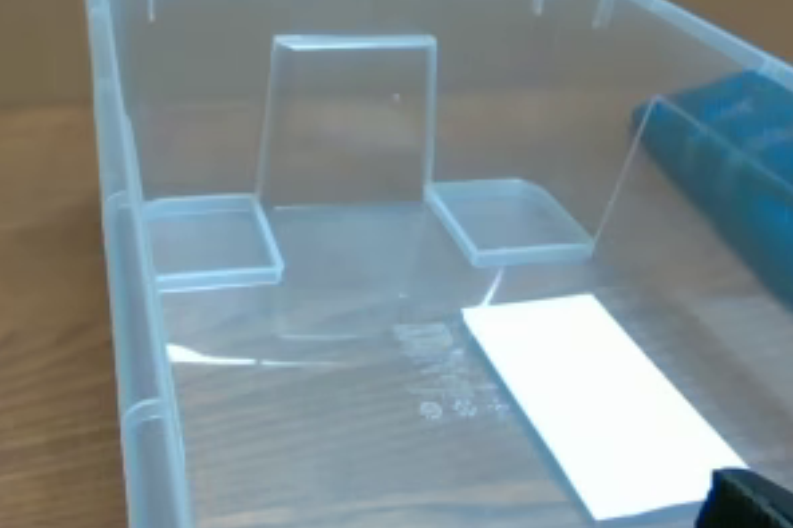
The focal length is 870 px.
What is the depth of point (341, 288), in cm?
42.4
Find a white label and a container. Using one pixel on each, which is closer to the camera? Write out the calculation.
White label: pixel (636, 448), depth ≈ 34.0 cm
Container: pixel (421, 140), depth ≈ 48.7 cm
Comparison: 34.0 < 48.7
Closer: white label
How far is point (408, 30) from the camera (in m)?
0.458
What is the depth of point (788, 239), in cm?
35.8
